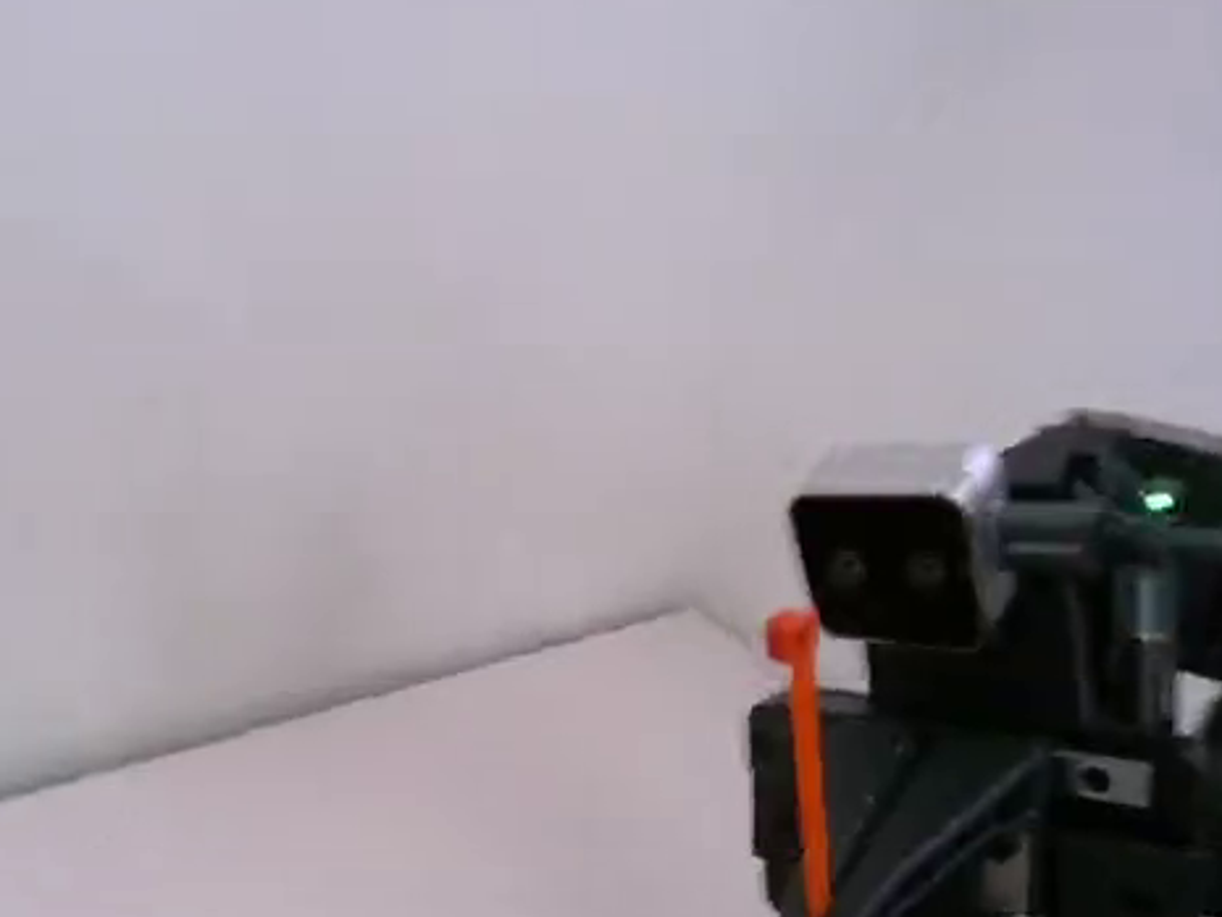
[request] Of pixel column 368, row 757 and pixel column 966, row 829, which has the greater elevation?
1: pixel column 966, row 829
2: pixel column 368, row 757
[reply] 1
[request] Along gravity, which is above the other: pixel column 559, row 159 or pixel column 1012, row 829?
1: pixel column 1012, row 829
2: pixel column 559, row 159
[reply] 2
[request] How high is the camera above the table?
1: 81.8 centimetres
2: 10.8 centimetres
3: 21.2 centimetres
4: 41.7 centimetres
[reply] 4
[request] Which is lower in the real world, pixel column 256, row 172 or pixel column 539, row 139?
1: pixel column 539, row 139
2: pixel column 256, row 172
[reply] 2
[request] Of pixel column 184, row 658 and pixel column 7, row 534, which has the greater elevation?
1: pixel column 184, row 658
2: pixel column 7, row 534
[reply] 2
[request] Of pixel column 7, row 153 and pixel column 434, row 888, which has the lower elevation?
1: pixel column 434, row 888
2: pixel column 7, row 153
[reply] 1
